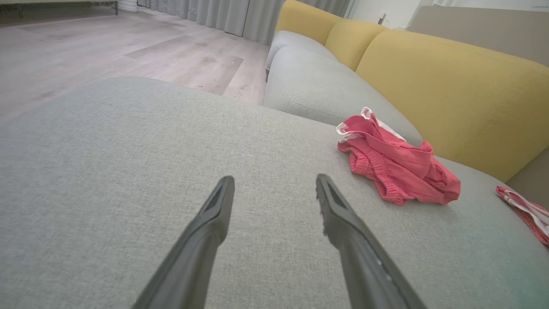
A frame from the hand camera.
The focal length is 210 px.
Question: Would the garment at (399, 163) be farther from the viewpoint than the surface at (360, 226)? (Y/N)
Answer: Y

Question: Let me know the depth of the surface at (438, 120). Use a full sentence.
Answer: The surface at (438, 120) lies at roughly 30.7 in from the camera.

Question: Checking: how far is the surface at (479, 68) from my camera right now? Use a full sentence.
Answer: The surface at (479, 68) is at a depth of 27.1 in.

